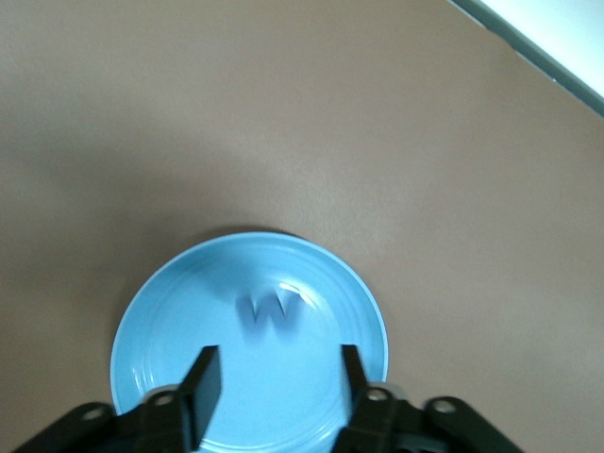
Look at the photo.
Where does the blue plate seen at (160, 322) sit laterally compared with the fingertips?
0.090 metres to the left
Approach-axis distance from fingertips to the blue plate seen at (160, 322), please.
0.094 metres
